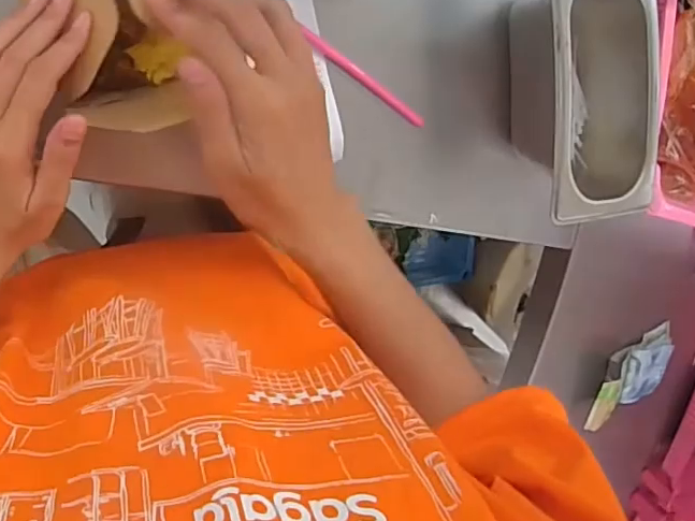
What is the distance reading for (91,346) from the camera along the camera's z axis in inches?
12.78

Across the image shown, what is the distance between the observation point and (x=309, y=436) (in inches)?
10.97

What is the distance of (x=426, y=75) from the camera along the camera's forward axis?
55.8 cm

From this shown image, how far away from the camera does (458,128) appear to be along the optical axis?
1.813 feet

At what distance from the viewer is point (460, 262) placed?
1.287 m

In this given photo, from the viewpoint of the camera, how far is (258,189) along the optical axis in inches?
13.11

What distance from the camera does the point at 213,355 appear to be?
31.6 centimetres

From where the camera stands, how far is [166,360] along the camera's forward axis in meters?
0.304
